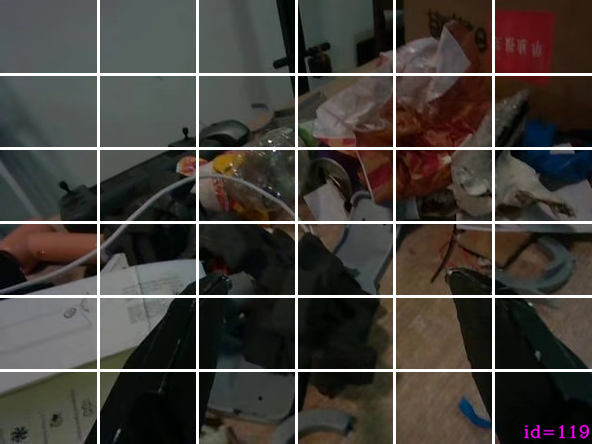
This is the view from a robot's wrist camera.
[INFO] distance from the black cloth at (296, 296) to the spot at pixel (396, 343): 9 cm
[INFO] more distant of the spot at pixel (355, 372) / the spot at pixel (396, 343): the spot at pixel (396, 343)
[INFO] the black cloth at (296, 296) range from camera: 20 cm
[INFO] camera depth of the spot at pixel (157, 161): 43 cm
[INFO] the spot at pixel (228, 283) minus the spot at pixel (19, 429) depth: -7 cm
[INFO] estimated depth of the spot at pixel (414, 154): 29 cm
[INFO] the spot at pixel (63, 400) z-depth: 19 cm
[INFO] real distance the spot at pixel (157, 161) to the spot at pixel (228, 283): 37 cm
